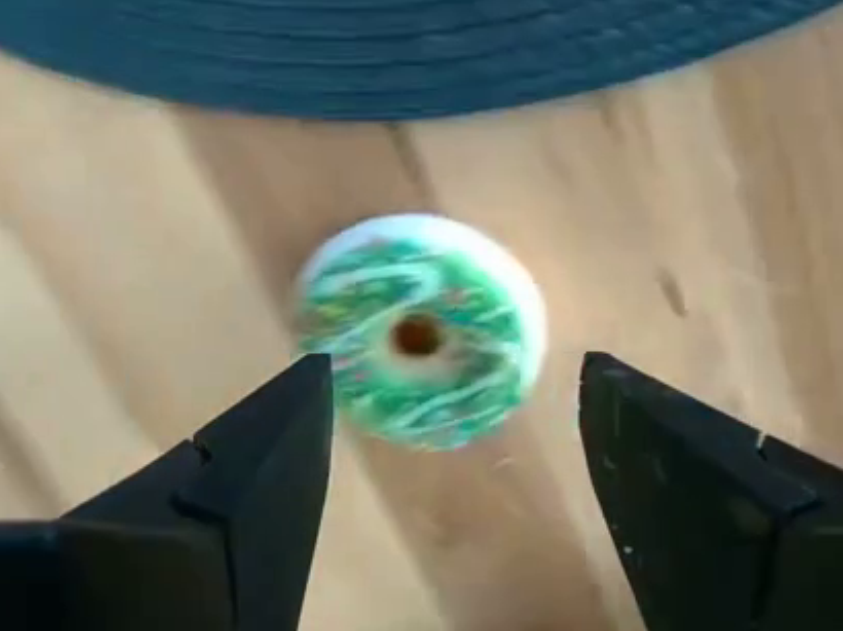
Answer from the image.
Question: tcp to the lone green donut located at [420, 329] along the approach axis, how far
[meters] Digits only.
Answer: 0.026

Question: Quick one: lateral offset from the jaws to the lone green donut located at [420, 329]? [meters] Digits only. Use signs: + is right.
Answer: -0.007

